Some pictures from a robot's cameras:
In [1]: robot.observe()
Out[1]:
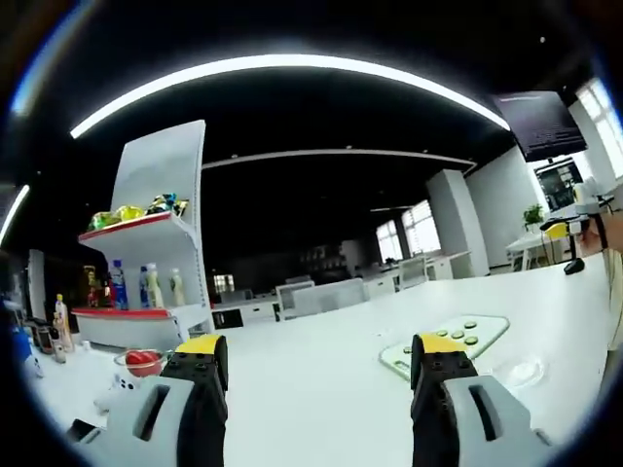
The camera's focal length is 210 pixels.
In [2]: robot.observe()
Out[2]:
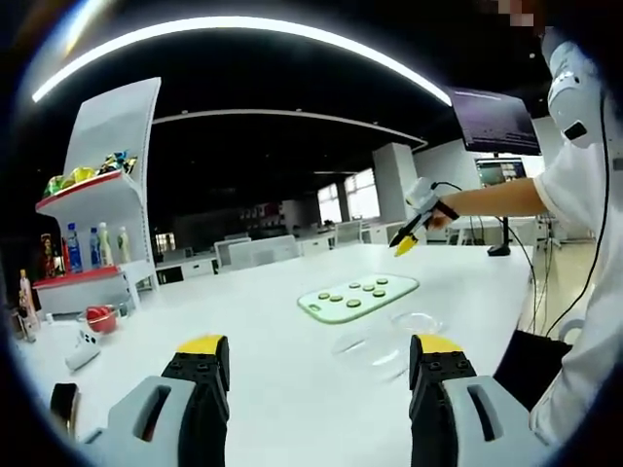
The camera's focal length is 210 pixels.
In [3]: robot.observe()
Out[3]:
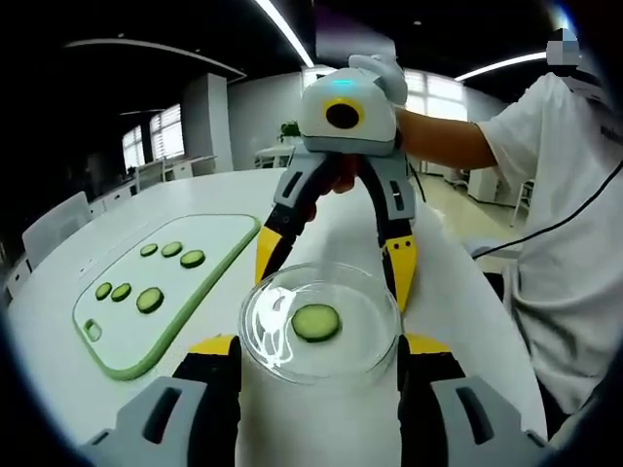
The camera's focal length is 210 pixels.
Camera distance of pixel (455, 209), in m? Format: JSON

{"estimate_m": 2.30}

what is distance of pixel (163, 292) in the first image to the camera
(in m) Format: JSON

{"estimate_m": 0.77}

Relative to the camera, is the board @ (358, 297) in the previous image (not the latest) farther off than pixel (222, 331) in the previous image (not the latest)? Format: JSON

{"estimate": true}

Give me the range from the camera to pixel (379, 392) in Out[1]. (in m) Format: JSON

{"estimate_m": 0.25}

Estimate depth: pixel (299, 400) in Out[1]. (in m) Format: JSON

{"estimate_m": 0.27}

